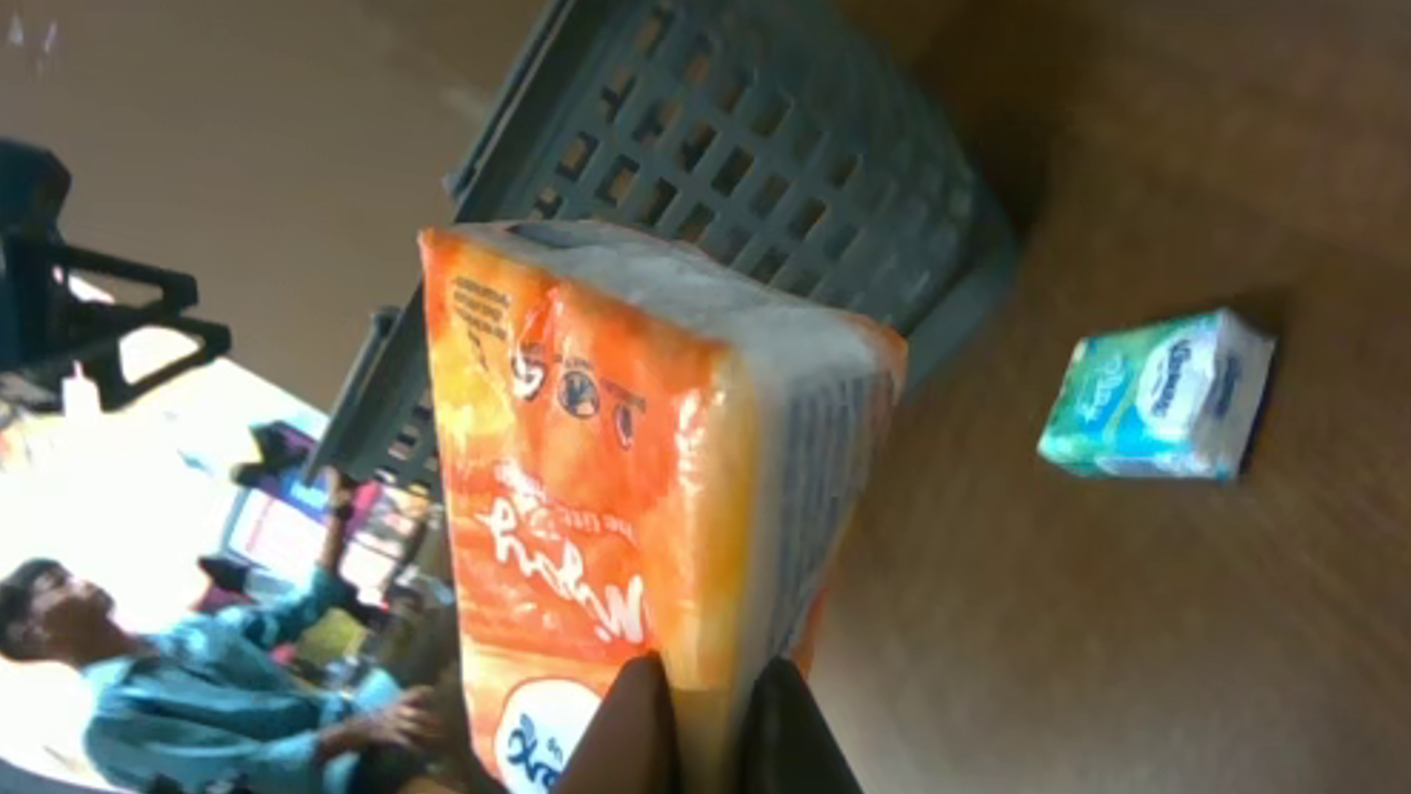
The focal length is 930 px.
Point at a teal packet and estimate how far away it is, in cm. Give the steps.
Position in the image: (1161, 389)
Edge pixels: (1062, 390), (1262, 395)
Span in pixels = √((1262 - 1062)² + (395 - 390)²) = 200 px
Actual span ≈ 7.1 cm
Distance from the camera = focal length · actual span / span in pixels = 930 · 7.1 / 200 = 33.0 cm
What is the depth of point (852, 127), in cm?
46.7
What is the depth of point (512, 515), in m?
0.11
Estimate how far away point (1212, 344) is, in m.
0.32
